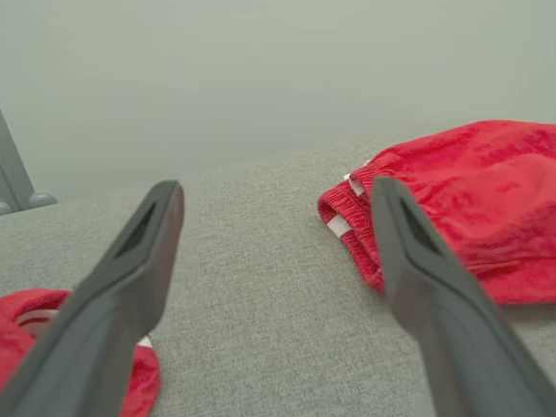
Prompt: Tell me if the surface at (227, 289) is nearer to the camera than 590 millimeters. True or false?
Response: True.

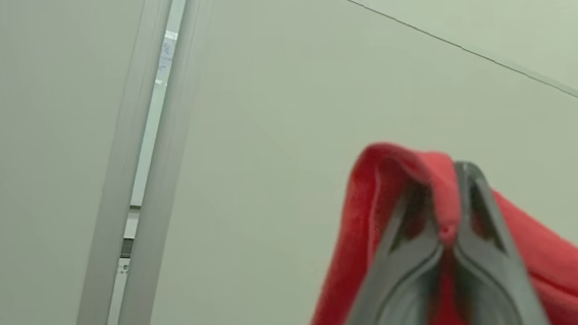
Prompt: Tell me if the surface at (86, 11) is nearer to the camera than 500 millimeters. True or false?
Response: False.

